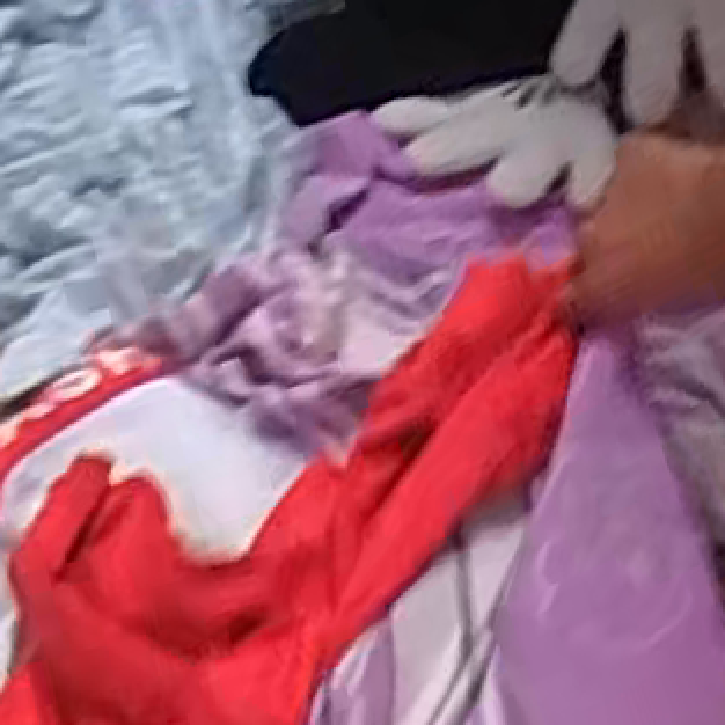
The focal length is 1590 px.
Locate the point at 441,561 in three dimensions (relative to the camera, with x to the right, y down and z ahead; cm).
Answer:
(3.3, 8.4, 66.4)

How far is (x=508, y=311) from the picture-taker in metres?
0.748

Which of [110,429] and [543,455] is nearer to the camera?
[543,455]

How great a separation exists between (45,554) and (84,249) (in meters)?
0.244

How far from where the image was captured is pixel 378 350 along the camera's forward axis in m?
0.909

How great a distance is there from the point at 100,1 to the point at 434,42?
23.5 centimetres

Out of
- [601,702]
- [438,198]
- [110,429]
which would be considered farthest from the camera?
[438,198]

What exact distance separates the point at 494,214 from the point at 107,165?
22.9 cm

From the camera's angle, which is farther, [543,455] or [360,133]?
[360,133]

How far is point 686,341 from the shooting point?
838 millimetres

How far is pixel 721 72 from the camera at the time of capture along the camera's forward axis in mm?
1029

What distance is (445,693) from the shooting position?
651mm

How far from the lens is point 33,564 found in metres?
0.710

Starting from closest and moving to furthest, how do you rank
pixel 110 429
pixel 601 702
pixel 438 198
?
pixel 601 702
pixel 110 429
pixel 438 198

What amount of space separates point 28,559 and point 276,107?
0.385 m

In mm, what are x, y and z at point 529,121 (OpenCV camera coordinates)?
(104, -148, 993)

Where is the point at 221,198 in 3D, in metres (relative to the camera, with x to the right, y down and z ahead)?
(-0.080, -0.093, 0.928)

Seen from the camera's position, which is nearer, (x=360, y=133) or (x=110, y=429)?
(x=110, y=429)

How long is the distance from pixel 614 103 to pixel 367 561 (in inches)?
18.14

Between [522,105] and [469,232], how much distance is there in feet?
0.318

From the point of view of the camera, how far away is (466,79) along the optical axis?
3.348 ft

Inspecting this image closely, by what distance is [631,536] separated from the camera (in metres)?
0.694

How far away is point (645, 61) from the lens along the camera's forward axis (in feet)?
3.326
